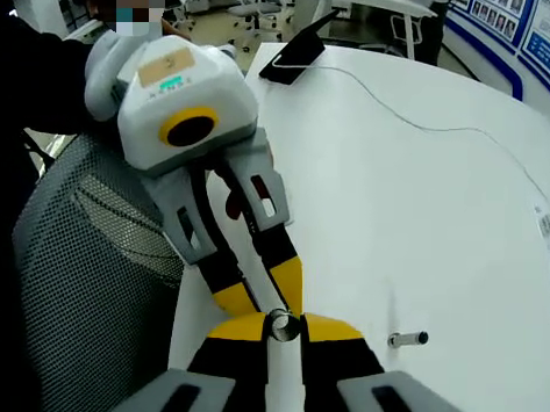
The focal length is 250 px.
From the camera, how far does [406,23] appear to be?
1323 mm

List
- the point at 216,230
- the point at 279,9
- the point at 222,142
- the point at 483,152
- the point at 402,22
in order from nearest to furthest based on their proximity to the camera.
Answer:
the point at 222,142 → the point at 216,230 → the point at 483,152 → the point at 402,22 → the point at 279,9

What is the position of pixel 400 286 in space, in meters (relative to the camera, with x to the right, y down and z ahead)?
(0.135, 0.089, 0.232)

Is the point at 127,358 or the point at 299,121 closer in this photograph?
the point at 127,358

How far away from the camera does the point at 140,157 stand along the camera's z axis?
0.10 m

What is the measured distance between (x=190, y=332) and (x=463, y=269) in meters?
0.32

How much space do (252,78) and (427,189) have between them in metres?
0.39

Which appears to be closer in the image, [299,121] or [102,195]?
[102,195]

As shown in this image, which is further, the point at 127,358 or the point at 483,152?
the point at 483,152

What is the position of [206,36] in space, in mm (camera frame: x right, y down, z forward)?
(-897, -2136, 2478)

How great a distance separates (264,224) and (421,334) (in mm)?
157

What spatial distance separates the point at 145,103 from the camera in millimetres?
85

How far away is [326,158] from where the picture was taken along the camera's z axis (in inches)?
12.93

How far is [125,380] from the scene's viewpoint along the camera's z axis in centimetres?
17.7

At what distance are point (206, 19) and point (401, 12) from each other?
315.2 cm

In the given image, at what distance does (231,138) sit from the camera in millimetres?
130

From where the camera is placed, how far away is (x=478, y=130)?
1.211 ft

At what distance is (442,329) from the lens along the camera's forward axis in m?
0.20

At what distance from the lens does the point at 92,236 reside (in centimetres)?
18.5

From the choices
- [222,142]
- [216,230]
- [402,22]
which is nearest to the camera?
[222,142]

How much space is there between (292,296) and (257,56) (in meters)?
0.56

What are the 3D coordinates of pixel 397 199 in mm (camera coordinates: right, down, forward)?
(157, -8, 289)

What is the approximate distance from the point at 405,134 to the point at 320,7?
5.582 feet
